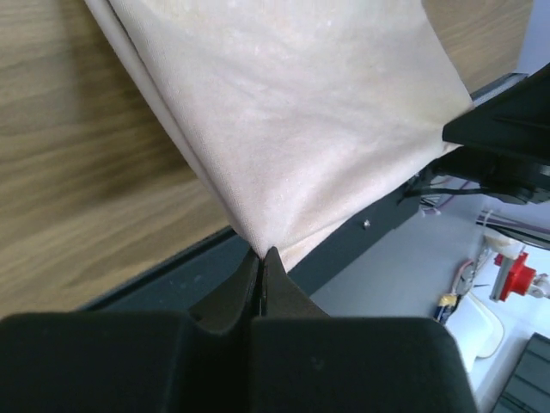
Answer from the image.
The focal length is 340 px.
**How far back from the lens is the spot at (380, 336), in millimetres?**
32 millimetres

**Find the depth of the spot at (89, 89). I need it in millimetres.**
164 millimetres

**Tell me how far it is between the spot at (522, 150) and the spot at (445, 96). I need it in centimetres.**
7.1 centimetres

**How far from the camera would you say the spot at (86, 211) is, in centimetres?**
18.2 centimetres

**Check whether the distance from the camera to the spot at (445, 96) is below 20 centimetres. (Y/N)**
N

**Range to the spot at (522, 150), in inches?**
9.5 inches

